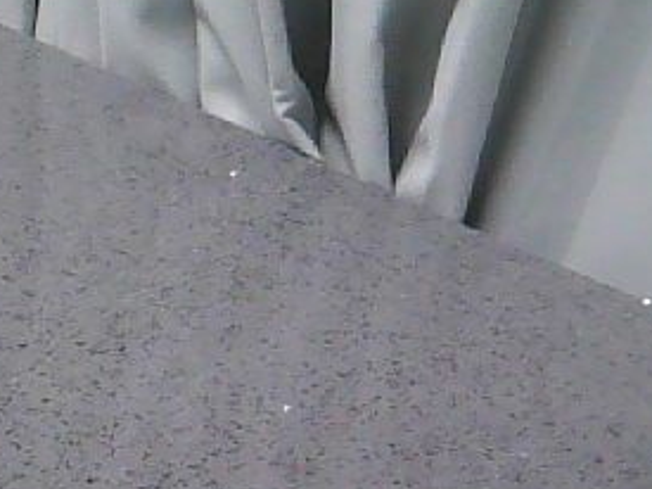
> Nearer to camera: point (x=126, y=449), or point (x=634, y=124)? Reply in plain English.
Point (x=126, y=449).
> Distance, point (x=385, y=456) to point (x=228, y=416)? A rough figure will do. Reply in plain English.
Somewhere around 0.06m.
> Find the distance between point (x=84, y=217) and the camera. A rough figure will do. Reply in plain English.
I'd estimate 0.54m.
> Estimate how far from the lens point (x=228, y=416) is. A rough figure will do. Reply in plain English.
The camera is 0.44m from point (x=228, y=416).
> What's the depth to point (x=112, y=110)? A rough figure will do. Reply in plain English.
Somewhere near 0.64m.
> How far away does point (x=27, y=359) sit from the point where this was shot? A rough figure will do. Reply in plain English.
Roughly 0.45m from the viewpoint.
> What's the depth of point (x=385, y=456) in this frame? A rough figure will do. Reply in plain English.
Maybe 0.44m.
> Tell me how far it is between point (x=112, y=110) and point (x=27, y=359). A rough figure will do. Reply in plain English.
The distance is about 0.22m.
